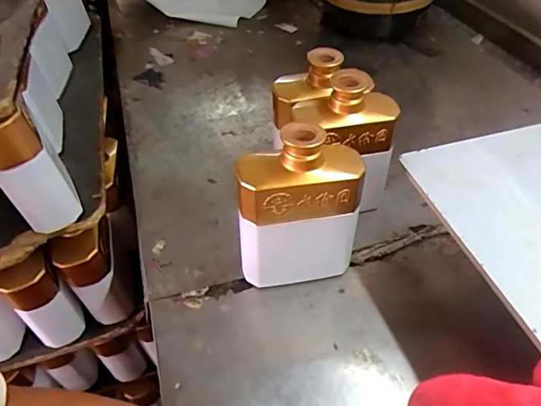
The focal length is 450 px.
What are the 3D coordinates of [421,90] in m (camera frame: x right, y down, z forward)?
(0.254, -0.188, 0.736)

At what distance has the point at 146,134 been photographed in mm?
653

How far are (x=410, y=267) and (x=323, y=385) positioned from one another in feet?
0.538

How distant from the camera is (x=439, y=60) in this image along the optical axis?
2.458ft

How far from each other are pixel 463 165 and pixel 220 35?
0.593 meters

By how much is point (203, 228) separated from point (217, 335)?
138 mm

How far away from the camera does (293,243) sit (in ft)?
1.395

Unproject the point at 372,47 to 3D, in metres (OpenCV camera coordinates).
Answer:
(0.180, -0.275, 0.779)

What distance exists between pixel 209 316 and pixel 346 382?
5.65 inches

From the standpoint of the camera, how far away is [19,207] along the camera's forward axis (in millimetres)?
473

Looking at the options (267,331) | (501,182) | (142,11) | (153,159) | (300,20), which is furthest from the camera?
(142,11)

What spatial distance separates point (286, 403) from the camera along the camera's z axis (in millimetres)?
372

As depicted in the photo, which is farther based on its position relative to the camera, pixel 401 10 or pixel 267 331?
pixel 401 10

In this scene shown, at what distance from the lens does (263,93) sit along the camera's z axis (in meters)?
0.703

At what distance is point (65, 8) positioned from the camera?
31.65 inches

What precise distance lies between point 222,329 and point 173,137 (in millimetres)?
318

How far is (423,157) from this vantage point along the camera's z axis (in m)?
0.411

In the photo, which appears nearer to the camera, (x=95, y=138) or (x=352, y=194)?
(x=352, y=194)

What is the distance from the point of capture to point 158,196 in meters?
0.574

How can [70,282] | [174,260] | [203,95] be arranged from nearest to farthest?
[174,260], [70,282], [203,95]

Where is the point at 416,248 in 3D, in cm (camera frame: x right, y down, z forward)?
(16.5, 5.1, 49.5)

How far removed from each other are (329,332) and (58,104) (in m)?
0.510

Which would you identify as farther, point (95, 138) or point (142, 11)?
point (142, 11)
